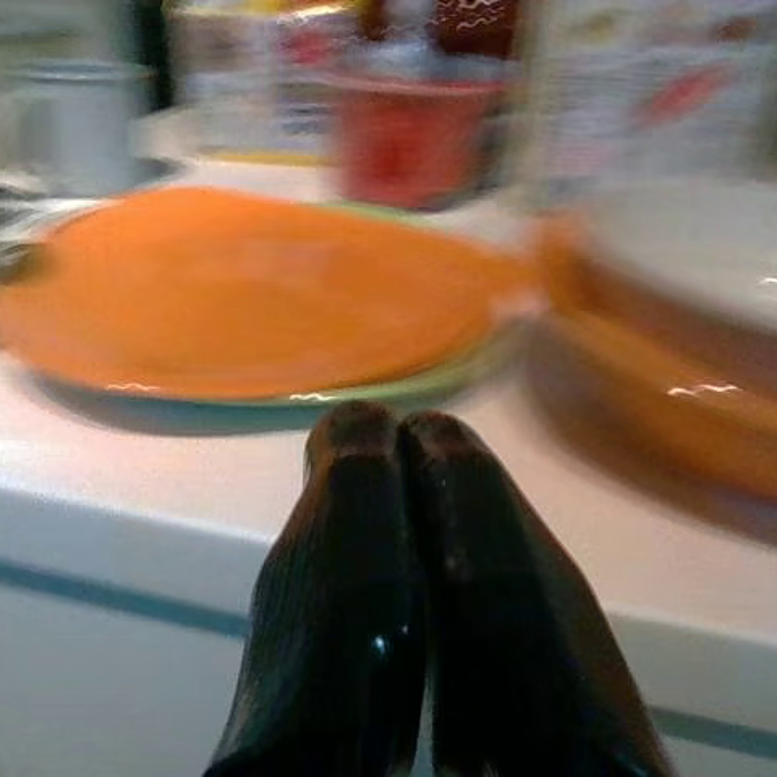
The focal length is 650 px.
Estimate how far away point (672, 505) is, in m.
0.200
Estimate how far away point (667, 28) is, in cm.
38.3
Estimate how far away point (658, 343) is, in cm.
17.7
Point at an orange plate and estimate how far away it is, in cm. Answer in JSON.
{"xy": [245, 293], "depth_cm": 30.8}
